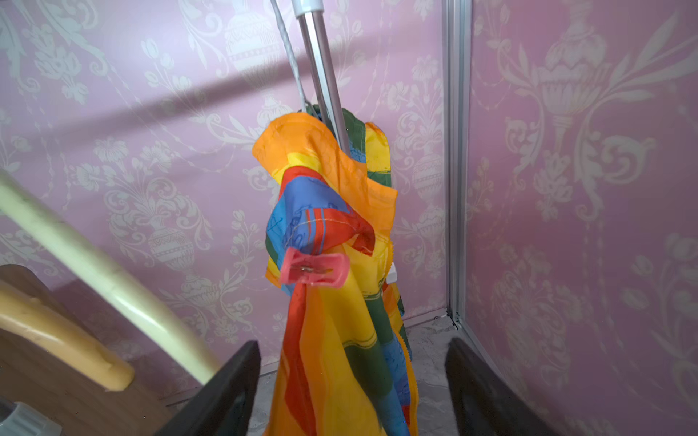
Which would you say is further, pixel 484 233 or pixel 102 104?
pixel 484 233

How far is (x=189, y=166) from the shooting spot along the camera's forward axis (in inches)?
17.30

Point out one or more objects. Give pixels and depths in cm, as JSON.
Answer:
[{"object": "rainbow jacket", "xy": [339, 359], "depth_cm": 13.7}]

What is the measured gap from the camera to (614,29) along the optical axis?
0.226 meters

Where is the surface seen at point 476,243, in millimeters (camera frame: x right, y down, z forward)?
(279, 61, 540)

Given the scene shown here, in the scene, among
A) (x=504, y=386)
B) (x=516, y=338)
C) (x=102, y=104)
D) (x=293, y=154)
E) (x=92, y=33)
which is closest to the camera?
(x=504, y=386)

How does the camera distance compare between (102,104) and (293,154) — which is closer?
(293,154)

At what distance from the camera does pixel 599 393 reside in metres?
0.334

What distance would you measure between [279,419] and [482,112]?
0.478m

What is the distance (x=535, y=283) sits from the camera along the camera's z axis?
0.399m

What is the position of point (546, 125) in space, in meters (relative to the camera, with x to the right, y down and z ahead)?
(0.253, -0.106, 0.314)

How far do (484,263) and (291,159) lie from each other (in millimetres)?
514

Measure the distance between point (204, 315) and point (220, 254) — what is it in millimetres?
171

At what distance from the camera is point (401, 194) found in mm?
537

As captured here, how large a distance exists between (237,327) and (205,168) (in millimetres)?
385

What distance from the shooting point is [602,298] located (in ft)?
0.976

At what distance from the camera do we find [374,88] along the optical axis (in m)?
0.438

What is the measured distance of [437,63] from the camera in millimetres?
438
